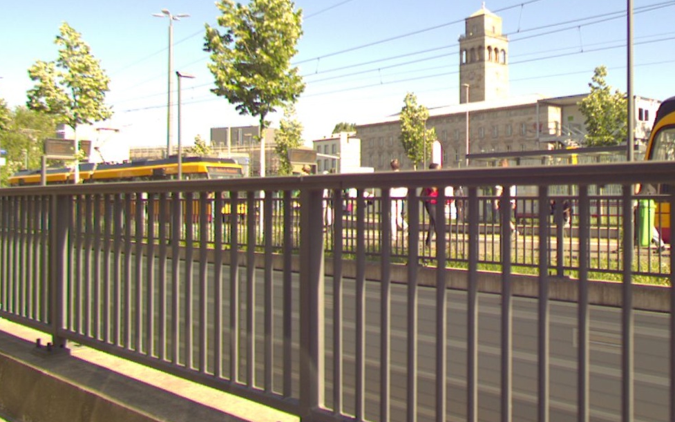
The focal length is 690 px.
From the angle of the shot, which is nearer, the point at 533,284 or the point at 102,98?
the point at 533,284

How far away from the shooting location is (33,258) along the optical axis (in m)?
4.67

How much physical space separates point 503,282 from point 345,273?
120 inches

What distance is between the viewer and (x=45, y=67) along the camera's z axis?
2261 cm

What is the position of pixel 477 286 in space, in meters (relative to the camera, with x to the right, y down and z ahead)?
(1.87, 0.98, 9.04)

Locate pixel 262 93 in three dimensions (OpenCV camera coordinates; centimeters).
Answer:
(-151, -238, 1465)

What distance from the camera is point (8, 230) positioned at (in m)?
5.06

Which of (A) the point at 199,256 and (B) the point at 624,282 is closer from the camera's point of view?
(B) the point at 624,282

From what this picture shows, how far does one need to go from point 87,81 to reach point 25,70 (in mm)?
1668

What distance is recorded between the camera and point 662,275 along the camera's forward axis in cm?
735

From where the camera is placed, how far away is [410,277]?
9.92 metres

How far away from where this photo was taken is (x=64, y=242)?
437 cm

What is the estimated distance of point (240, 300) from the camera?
1326cm

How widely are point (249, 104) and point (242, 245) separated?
345cm

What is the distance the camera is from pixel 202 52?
15493mm

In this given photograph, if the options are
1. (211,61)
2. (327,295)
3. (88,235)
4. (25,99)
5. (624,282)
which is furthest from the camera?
(25,99)

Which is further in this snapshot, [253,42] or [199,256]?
[253,42]

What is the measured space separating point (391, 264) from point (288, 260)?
7.23 ft

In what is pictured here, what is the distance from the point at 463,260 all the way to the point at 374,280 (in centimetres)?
187

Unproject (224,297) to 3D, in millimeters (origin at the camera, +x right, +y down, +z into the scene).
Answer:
(-2067, 1574, 13564)

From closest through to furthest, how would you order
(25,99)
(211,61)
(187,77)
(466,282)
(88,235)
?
(88,235), (466,282), (211,61), (187,77), (25,99)

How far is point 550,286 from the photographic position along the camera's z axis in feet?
26.4

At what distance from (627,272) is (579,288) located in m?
0.59
